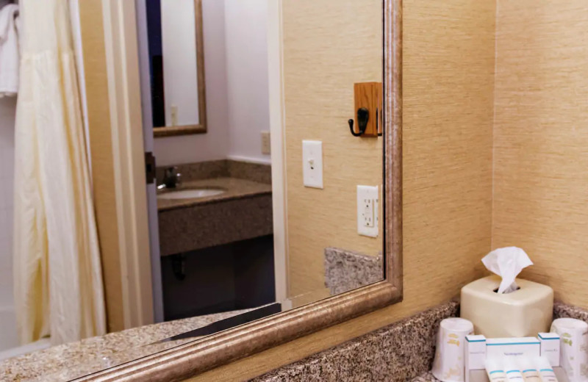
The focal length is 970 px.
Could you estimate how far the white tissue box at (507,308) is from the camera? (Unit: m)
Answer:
1.44
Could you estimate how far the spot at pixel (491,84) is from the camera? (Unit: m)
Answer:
1.55
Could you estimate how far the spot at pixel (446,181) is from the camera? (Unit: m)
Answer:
1.50
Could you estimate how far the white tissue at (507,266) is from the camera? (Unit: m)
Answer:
1.49
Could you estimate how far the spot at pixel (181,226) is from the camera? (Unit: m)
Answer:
1.22
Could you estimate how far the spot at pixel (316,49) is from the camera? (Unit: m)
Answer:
1.37
